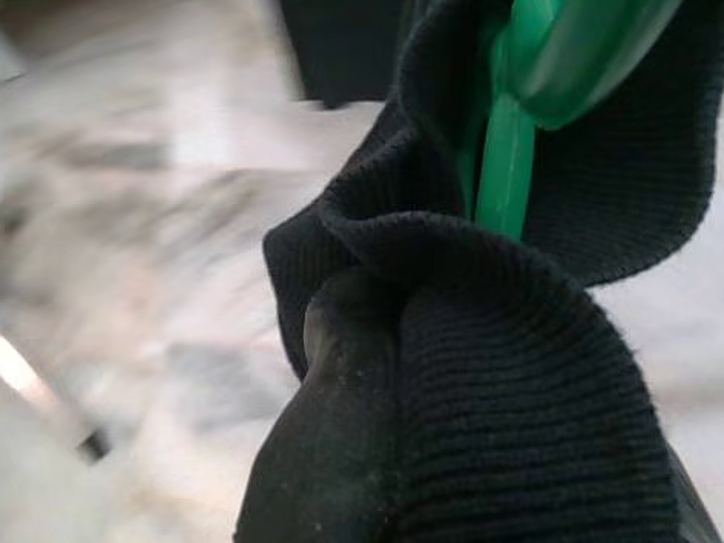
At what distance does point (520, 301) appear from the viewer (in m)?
0.061

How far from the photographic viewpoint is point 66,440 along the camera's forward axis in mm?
794

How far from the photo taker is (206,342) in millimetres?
817

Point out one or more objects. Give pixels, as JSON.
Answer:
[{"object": "green hanger", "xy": [522, 140]}]

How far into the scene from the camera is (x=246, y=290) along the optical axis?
842mm

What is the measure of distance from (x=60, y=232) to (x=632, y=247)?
97.5 cm

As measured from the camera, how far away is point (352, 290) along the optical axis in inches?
3.10

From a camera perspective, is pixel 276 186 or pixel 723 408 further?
pixel 276 186

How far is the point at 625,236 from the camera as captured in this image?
78mm

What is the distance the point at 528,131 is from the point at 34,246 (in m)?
0.985

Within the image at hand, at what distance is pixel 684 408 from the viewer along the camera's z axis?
27.64 inches

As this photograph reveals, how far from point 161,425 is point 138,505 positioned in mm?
95

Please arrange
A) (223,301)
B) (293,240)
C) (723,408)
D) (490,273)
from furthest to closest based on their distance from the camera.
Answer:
(223,301)
(723,408)
(293,240)
(490,273)

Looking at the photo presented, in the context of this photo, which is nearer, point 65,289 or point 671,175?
point 671,175

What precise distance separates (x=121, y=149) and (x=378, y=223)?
1.008m

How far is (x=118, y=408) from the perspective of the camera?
797mm

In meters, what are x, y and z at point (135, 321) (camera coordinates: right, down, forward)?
(-0.304, 0.068, 0.845)

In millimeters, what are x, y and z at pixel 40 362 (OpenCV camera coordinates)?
(-429, 122, 843)
